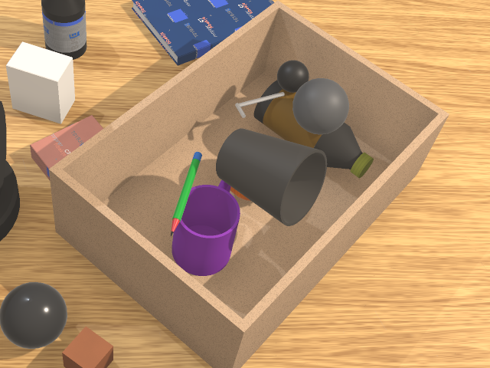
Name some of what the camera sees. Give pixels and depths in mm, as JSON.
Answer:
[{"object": "box", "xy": [41, 82], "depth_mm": 919}, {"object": "bottle", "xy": [291, 130], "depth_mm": 961}]

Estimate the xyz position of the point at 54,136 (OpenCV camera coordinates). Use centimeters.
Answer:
(-22.8, -5.7, 92.8)

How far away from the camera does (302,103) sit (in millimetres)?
898

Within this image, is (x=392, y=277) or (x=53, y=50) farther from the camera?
(x=53, y=50)

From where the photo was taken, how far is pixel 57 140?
0.924 m

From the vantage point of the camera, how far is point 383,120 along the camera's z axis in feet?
3.195

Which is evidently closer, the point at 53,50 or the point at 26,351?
the point at 26,351

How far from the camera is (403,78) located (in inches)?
43.49

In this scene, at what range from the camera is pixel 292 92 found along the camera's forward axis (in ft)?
3.152

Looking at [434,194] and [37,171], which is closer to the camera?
[37,171]

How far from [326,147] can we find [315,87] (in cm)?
8.4

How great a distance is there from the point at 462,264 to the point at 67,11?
1.895 ft

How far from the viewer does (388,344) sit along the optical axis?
85.8cm

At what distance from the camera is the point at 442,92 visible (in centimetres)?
110.0

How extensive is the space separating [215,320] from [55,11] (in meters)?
0.466

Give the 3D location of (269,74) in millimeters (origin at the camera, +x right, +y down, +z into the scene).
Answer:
(34, -150, 1065)

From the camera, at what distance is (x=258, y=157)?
2.631ft

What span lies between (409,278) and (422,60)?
37.0 cm
